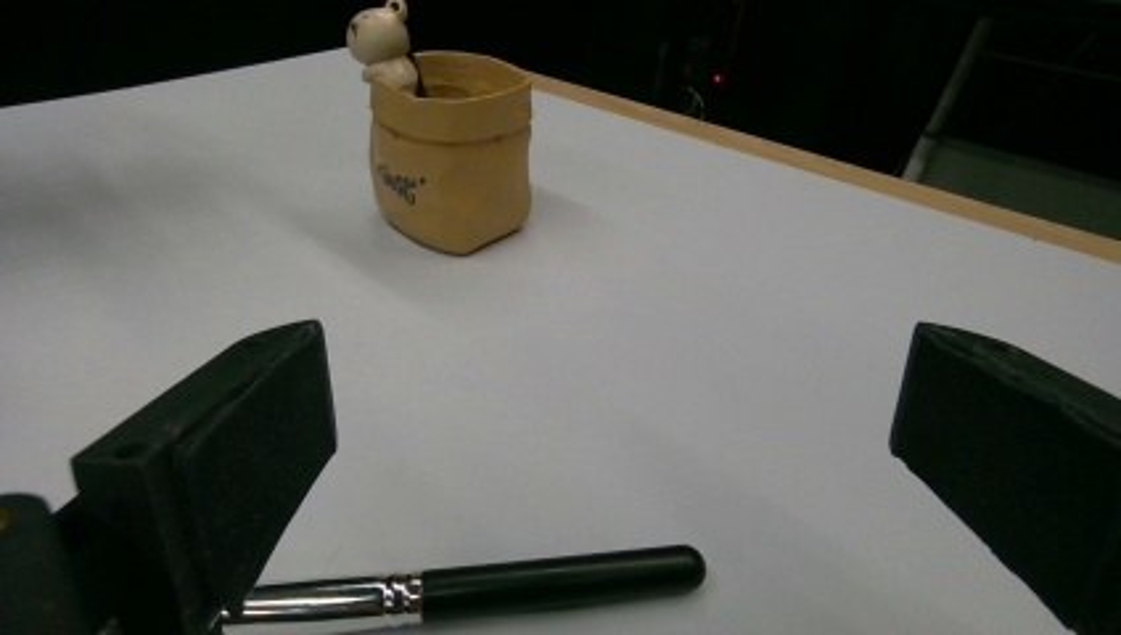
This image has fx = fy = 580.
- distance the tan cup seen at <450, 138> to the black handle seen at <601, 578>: 19 cm
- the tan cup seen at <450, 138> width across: 7 cm
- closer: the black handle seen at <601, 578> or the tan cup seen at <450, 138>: the black handle
